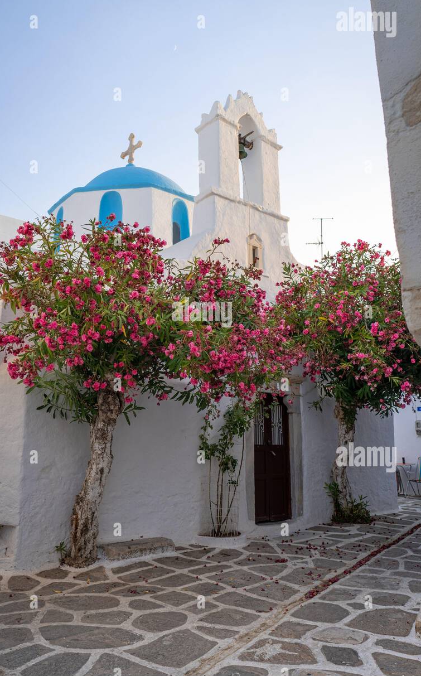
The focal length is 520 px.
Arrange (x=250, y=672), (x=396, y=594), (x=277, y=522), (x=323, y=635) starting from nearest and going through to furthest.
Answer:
1. (x=250, y=672)
2. (x=323, y=635)
3. (x=396, y=594)
4. (x=277, y=522)

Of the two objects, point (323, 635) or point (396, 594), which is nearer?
point (323, 635)

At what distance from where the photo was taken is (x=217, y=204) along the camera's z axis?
336 inches

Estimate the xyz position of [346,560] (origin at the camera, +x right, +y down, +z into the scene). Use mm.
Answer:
(1586, 2592, 6146)

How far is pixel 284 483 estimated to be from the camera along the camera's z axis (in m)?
8.46

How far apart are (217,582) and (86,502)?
1566mm

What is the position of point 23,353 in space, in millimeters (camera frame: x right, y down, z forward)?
(-1886, 160, 5251)

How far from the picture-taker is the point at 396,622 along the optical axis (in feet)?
13.2

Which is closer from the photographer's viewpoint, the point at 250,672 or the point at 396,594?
the point at 250,672

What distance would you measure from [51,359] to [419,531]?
20.8 feet

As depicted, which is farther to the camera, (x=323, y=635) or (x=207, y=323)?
(x=207, y=323)

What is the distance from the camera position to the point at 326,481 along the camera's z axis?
351 inches

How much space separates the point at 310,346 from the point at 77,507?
4023mm

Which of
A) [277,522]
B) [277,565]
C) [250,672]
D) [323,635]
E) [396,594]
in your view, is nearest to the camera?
[250,672]

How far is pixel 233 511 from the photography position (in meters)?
7.10

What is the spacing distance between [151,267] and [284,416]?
4.26 meters

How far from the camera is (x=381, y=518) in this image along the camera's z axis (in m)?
9.20

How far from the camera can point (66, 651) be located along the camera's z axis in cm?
335

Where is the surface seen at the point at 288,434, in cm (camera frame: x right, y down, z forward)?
(127, 157, 858)

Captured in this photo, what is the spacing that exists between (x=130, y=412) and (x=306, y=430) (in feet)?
11.2

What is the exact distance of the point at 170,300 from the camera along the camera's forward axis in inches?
204

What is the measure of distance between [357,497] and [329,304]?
397cm

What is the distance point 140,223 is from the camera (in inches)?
490
